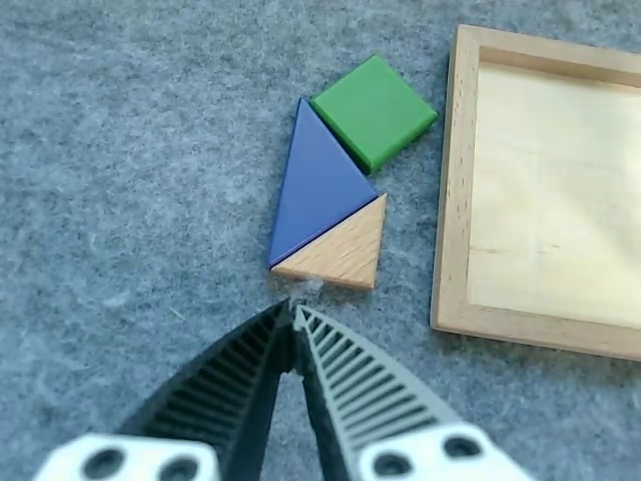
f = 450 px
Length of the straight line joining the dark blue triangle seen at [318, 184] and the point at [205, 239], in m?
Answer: 0.04 metres
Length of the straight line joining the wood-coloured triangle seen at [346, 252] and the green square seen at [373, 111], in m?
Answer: 0.05 metres
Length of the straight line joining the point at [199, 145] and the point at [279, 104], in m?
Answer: 0.03 metres
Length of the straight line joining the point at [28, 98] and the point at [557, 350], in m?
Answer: 0.20 metres
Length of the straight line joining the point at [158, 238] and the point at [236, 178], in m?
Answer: 0.03 metres
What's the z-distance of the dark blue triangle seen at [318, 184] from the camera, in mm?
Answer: 152 millimetres
